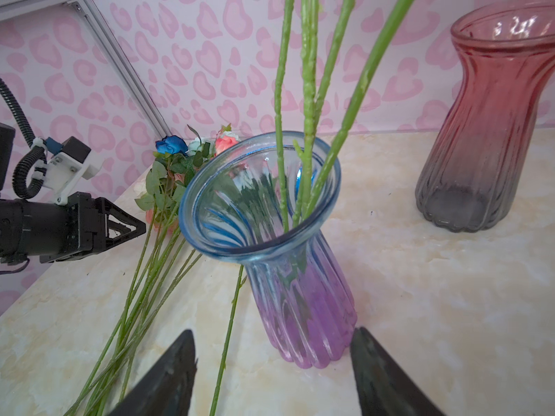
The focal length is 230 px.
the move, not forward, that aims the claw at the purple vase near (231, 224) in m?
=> Left: 0.028 m, up: 0.001 m
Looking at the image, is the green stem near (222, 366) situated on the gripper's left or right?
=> Left
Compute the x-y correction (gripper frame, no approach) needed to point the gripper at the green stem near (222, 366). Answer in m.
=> Left: 0.058 m, down: 0.197 m
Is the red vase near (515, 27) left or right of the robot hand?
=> Right
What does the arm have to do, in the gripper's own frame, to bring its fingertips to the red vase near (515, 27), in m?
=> Right: 0.231 m, up: 0.131 m, forward: 0.202 m
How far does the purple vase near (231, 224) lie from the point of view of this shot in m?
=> Approximately 0.171 m
